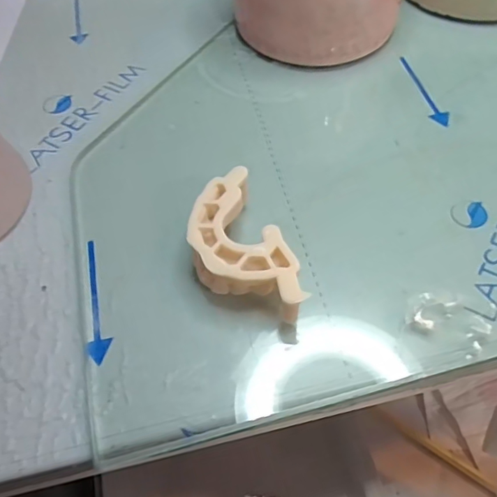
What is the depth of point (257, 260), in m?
0.15
